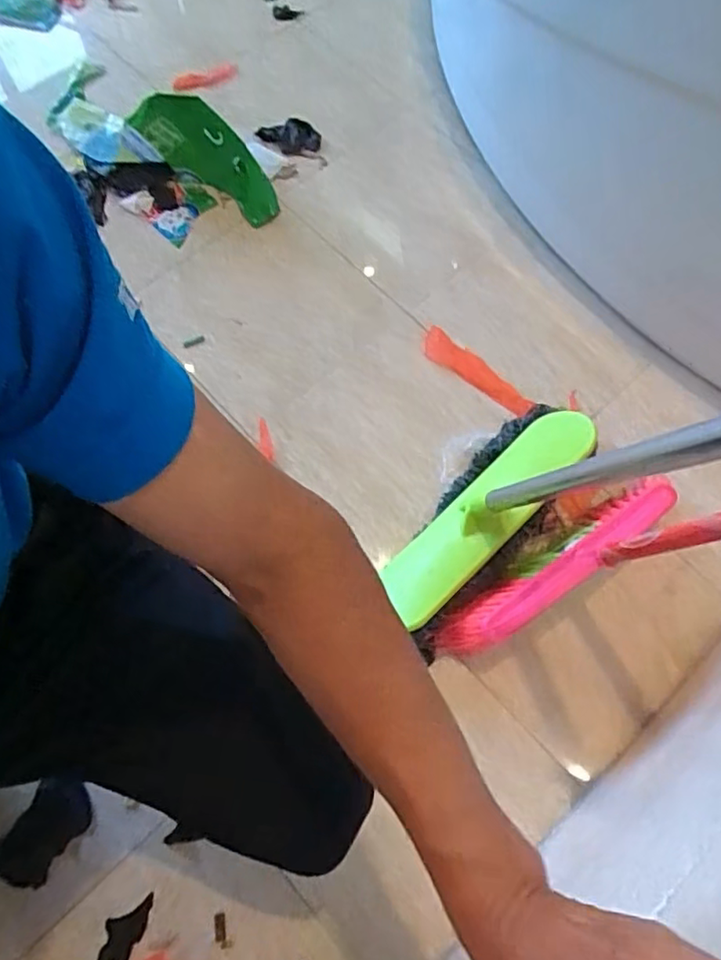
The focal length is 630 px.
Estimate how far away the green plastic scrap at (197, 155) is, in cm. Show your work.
Edge pixels: (149, 95), (274, 220)
Actual size ≈ 24.7 cm
Size in the image = √((274 − 149)² + (220 − 95)²) = 177 px
Depth = focal length × actual size ÷ size in the image = 630 × 24.7 ÷ 177 = 87.9 cm
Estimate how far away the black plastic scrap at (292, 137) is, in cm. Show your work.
Edge pixels: (255, 137), (321, 135)
Actual size ≈ 10.0 cm
Size in the image = √((321 − 255)² + (137 − 135)²) = 66 px
Depth = focal length × actual size ÷ size in the image = 630 × 10.0 ÷ 66 = 95.5 cm
